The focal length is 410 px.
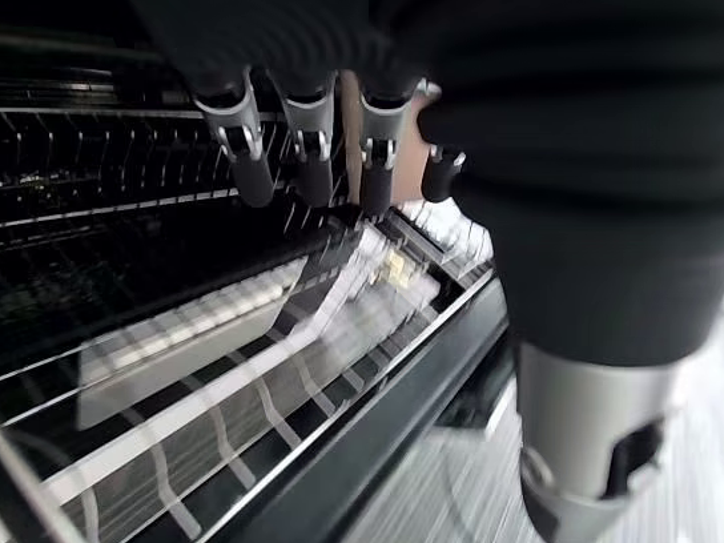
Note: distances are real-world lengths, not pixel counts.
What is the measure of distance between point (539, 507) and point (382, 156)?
12.8 cm

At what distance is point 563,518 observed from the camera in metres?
0.081

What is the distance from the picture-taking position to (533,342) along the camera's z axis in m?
0.071

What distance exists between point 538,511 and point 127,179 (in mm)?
415

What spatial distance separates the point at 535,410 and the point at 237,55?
8.9cm

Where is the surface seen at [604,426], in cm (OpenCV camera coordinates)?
(4.1, 2.6, 6.8)

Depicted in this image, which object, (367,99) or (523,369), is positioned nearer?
(523,369)

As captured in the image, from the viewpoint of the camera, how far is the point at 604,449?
0.071 meters

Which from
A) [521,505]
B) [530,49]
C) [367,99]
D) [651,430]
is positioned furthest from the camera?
[521,505]

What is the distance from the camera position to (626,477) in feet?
0.242

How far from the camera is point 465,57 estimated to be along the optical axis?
2.27 inches

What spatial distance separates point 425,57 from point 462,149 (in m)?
0.015

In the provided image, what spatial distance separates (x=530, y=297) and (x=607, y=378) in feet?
0.056

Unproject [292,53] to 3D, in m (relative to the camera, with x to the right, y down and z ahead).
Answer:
(-0.013, -0.041, 0.081)

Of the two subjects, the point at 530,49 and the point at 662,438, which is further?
the point at 662,438

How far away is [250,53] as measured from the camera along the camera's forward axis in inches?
3.30

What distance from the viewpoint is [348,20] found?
66 millimetres

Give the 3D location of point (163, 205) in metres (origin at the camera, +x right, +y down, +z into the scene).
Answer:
(-0.200, -0.066, 0.431)

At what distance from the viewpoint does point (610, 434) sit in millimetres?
69

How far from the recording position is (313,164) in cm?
16.9

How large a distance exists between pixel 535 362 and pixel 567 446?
0.017 m

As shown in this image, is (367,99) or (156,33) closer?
(156,33)

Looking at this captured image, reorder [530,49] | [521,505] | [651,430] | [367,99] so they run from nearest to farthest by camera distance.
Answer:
[530,49] → [651,430] → [367,99] → [521,505]
